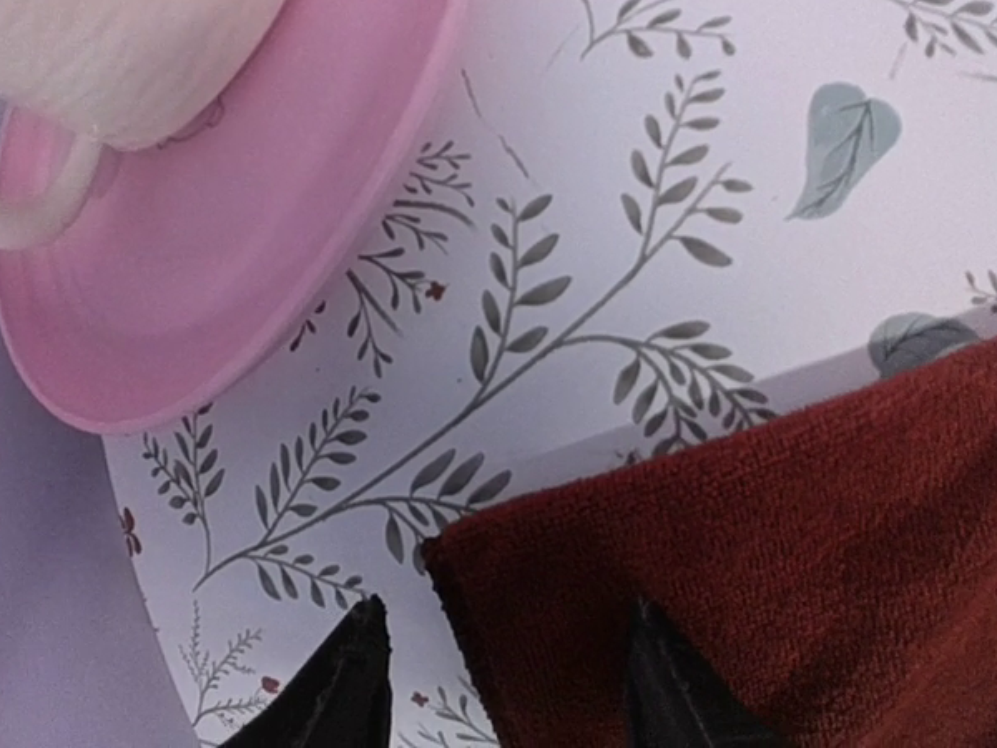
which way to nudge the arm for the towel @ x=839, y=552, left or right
right
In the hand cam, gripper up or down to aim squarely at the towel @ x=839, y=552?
up
